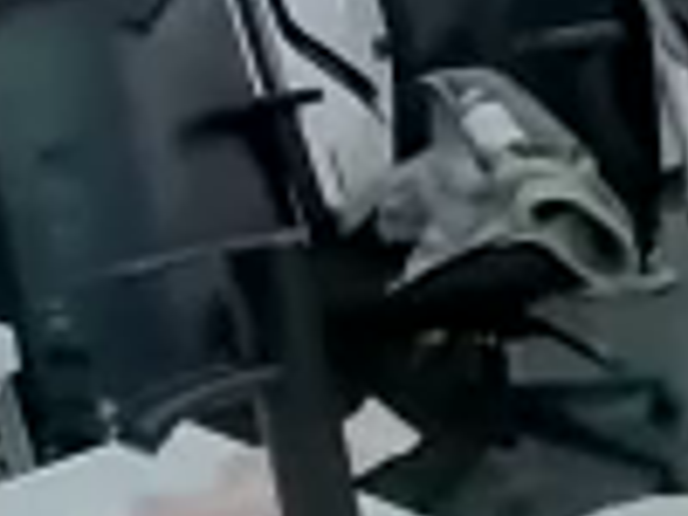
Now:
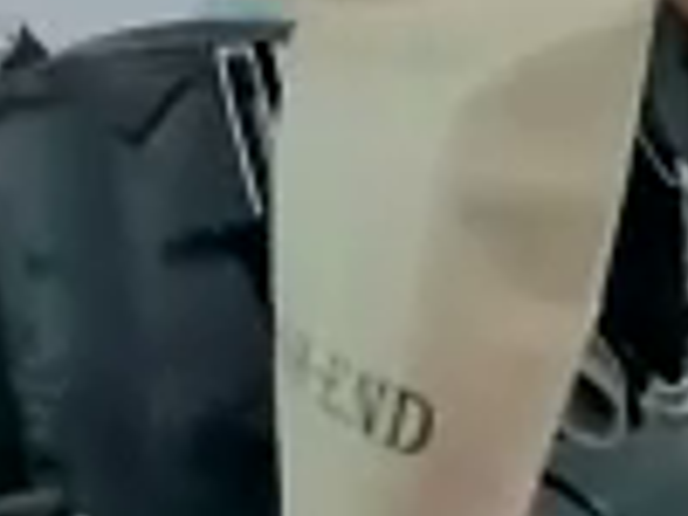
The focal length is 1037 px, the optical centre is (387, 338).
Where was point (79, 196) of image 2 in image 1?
[88, 86]
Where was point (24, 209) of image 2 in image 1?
[31, 105]
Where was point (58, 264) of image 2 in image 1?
[70, 155]
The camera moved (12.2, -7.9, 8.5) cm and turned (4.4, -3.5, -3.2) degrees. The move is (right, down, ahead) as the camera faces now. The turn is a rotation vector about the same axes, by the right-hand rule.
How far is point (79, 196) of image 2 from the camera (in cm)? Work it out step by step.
In image 1: (88, 86)
Lens distortion: too large to triangulate
Estimated depth ~ 162.4 cm
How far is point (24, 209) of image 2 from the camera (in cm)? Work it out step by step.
In image 1: (31, 105)
Lens distortion: too large to triangulate
Estimated depth ~ 169.5 cm
